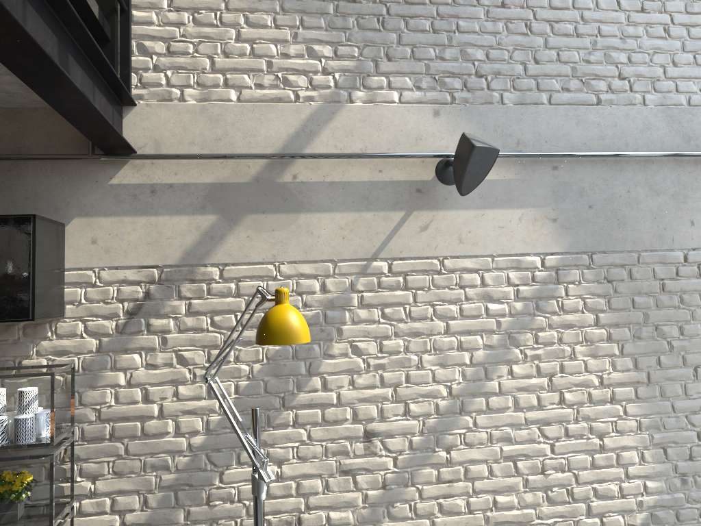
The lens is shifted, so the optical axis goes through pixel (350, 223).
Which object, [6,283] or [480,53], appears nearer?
[6,283]

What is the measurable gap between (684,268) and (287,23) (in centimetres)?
244

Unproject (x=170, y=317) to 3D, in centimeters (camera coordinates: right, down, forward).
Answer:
(-84, 44, 281)

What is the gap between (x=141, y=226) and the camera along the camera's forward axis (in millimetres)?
2828

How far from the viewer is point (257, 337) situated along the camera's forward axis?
7.10 feet

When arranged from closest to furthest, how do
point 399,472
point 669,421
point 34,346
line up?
point 34,346 < point 399,472 < point 669,421

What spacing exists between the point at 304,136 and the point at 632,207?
178 centimetres

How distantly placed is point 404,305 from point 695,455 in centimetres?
172

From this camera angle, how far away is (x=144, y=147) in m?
2.87

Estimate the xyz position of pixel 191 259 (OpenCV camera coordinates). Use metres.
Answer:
(-0.75, 0.17, 2.85)

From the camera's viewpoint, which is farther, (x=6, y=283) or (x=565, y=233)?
(x=565, y=233)

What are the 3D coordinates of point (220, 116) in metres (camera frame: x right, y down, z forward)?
(-0.63, -0.52, 2.94)

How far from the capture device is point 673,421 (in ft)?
10.3

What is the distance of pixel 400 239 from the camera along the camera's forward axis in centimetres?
301

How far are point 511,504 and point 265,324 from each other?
170 cm

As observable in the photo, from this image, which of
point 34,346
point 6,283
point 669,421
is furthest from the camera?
point 669,421

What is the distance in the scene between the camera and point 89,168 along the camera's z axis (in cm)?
282

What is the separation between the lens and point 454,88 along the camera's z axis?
3.14m

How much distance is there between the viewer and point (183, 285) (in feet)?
9.30

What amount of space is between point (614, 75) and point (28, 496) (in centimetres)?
352

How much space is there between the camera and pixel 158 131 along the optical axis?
289cm

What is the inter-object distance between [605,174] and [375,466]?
6.27ft

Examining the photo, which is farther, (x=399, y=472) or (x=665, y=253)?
(x=665, y=253)
